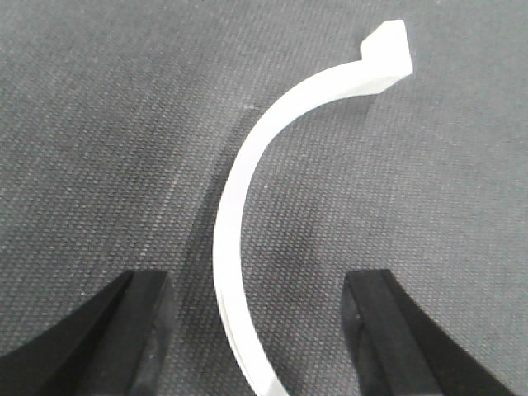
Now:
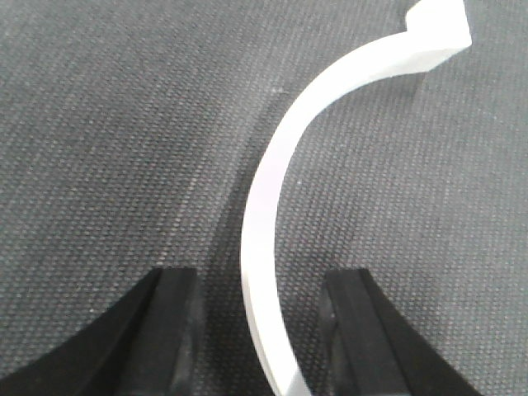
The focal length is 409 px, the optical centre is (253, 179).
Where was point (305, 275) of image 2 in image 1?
[269, 265]
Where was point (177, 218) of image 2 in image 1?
[159, 215]
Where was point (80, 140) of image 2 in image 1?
[75, 147]
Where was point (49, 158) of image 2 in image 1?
[47, 162]
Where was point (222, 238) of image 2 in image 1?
[197, 233]
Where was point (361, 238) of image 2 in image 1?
[318, 235]
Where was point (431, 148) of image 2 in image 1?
[380, 159]
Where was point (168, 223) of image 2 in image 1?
[151, 220]
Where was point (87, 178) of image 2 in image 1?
[80, 179]
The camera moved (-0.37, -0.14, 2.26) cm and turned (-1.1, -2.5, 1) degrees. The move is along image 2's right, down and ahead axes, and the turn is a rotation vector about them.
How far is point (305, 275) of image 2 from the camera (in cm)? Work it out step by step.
In image 1: (269, 265)
Lens distortion: small
Without the rotation = (269, 265) rotated by (1.1, 2.5, -1) degrees = (288, 257)
Parallax in y = 257 − 275 = -18 px
Pixels from centre = 257 − 179 = 78 px
Depth = (focal length × move down − pixels from centre × move ahead) / parallax = (409 × (-0.14) − 78 × 2.26) / (-18) = (-57.26 − 176.28) / (-18) = -233.54 / (-18) = 13.0 cm
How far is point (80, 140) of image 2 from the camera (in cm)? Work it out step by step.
In image 1: (75, 147)
Lens distortion: small
Without the rotation = (75, 147) rotated by (1.1, 2.5, -1) degrees = (95, 143)
Parallax in x = 95 − 80 = 15 px
Pixels from centre = 95 − 253 = -158 px
Depth = (focal length × move right − pixels from centre × move ahead) / parallax = (409 × (-0.37) − (-158) × 2.26) / 15 = (-151.33 − (-357.08)) / 15 = 205.75 / 15 = 13.7 cm
